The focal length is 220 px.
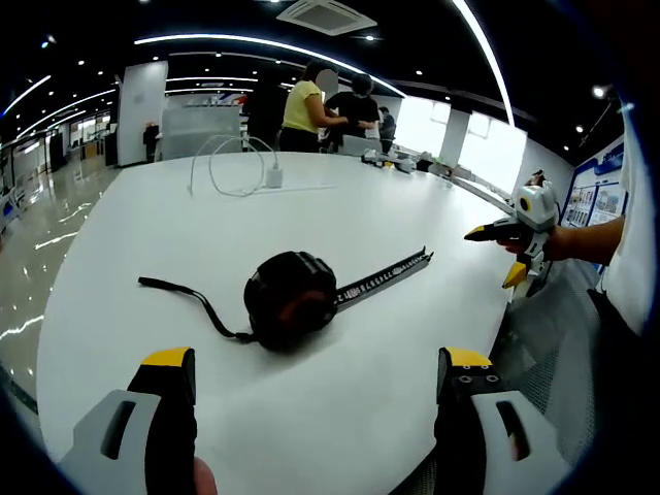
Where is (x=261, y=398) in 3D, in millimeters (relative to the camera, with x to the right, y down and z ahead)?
(-56, 133, 153)

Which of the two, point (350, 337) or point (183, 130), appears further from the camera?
point (183, 130)

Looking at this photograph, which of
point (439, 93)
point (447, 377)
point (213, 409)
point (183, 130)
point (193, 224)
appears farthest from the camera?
point (439, 93)

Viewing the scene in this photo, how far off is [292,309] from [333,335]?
0.265ft

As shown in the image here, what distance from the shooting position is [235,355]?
18.2 cm

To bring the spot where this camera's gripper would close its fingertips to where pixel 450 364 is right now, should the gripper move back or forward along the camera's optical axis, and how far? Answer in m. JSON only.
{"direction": "back", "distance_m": 0.033}

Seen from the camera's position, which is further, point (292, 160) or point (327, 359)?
point (292, 160)

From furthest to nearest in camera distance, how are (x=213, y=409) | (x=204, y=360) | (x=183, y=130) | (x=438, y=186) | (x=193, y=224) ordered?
(x=438, y=186) > (x=183, y=130) > (x=193, y=224) > (x=204, y=360) > (x=213, y=409)

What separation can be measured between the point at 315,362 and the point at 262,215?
0.325m

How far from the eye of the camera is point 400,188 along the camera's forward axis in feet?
3.005

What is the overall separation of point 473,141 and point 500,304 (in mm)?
5976

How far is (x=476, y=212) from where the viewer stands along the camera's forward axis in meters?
0.949

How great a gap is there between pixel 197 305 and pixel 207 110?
45.33 inches

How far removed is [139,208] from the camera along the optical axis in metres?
0.373

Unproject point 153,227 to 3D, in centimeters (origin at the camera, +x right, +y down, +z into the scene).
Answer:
(-33.3, -4.1, 32.6)

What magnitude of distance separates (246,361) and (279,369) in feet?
0.108

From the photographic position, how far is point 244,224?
1.287ft

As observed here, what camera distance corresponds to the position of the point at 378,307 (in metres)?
0.275

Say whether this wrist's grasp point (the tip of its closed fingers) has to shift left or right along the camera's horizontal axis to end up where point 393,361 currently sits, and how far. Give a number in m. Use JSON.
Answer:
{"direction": "right", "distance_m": 0.073}

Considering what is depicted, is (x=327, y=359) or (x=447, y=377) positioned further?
(x=327, y=359)

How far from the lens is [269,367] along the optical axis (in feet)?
0.596

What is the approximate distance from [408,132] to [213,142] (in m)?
6.258

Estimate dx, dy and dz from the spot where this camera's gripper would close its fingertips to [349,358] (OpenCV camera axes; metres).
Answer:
(0.022, 0.057, 0.091)

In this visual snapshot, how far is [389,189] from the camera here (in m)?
0.834

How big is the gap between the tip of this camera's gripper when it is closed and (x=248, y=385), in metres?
0.108

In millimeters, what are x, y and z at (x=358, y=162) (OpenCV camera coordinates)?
(216, -547, 1297)

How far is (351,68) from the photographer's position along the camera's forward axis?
376.5 cm
